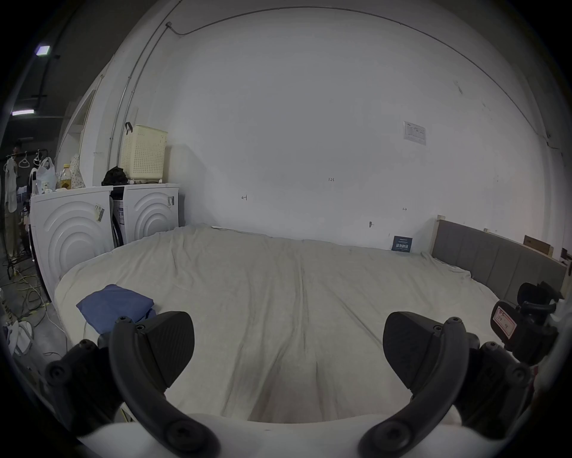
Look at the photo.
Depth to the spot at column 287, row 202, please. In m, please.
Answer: 1.25
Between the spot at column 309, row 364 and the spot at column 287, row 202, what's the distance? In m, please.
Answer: 1.08
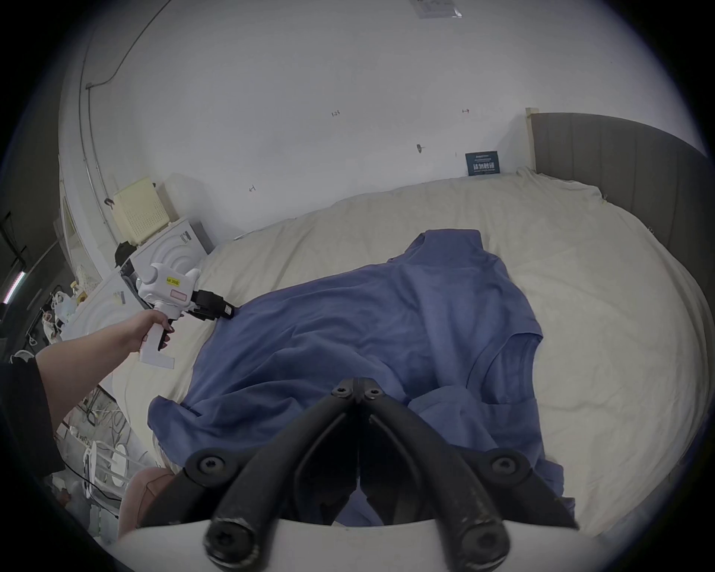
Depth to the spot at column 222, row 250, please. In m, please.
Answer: 1.11
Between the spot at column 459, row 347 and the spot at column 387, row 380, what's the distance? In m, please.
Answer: 0.09
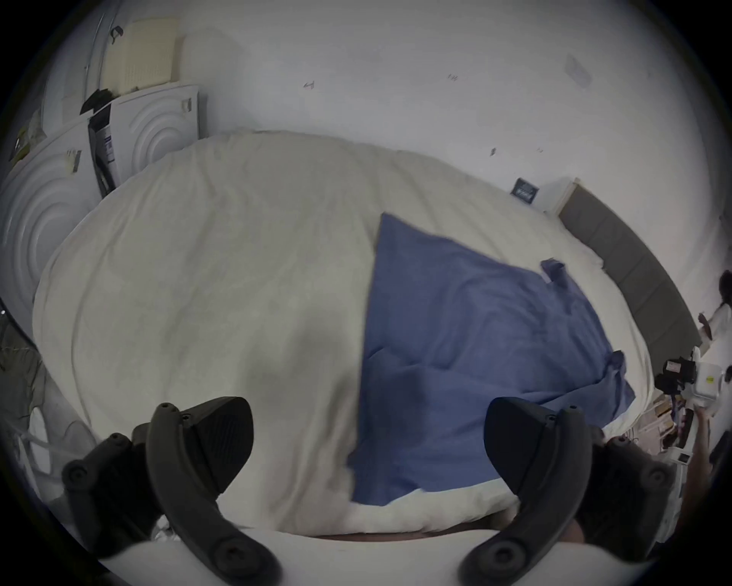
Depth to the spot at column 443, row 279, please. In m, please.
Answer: 0.30
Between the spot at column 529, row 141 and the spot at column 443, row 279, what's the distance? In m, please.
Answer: 1.20
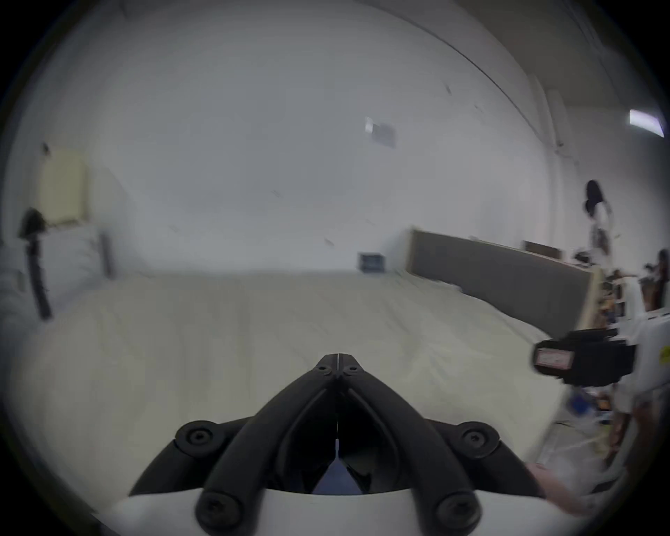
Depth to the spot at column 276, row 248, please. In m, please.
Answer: 1.16
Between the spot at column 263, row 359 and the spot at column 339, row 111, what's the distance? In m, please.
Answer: 1.42
